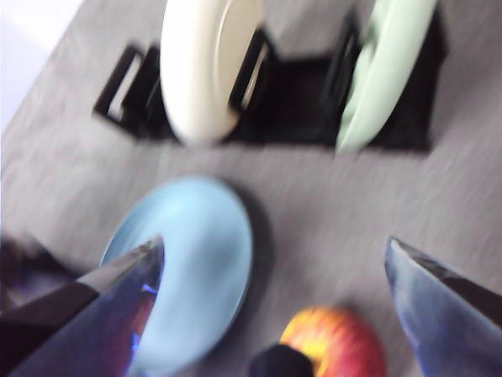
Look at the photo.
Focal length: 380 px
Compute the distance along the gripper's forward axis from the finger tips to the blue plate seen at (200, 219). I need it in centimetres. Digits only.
25.9

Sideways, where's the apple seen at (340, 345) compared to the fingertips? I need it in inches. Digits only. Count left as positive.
-1.6

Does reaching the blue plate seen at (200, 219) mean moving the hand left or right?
left

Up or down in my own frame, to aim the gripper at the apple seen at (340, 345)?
down

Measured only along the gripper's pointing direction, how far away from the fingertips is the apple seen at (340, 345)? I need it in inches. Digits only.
2.7

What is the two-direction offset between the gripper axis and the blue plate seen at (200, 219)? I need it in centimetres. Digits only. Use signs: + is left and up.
8.3, -12.7

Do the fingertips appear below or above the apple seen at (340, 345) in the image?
above

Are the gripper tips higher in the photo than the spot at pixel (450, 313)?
yes

